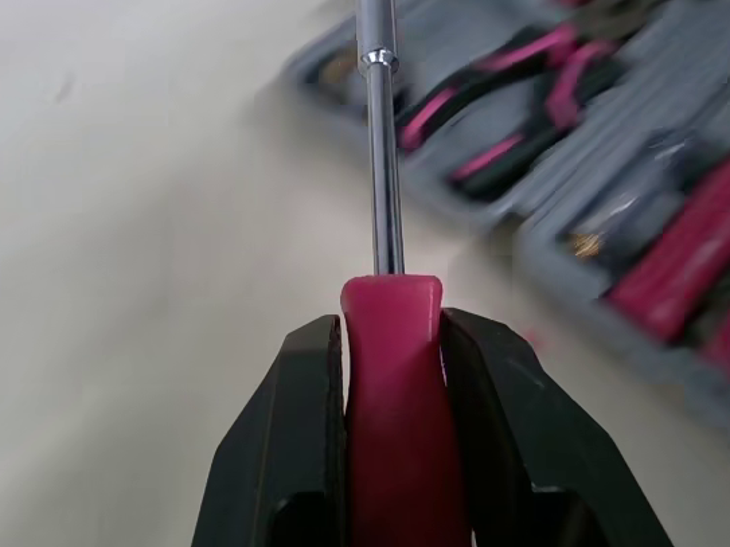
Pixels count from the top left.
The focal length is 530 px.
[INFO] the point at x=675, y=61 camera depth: 0.235 metres
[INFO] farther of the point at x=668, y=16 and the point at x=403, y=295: The point at x=668, y=16
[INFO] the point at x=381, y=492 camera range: 0.075 metres
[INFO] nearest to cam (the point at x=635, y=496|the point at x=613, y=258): The point at x=635, y=496
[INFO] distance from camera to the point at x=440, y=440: 0.079 metres
